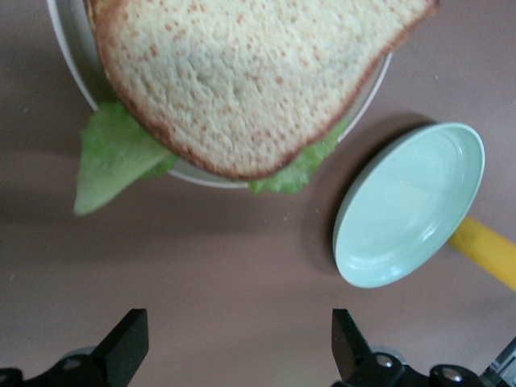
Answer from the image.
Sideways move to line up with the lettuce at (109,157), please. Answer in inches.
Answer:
Roughly 2.2 in to the left for the lettuce at (109,157).
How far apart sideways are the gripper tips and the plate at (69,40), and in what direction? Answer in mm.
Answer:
Estimate: 81 mm to the left.
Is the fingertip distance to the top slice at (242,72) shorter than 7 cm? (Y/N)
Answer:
N
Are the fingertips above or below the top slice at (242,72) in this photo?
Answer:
In the photo, the fingertips are below the top slice at (242,72).
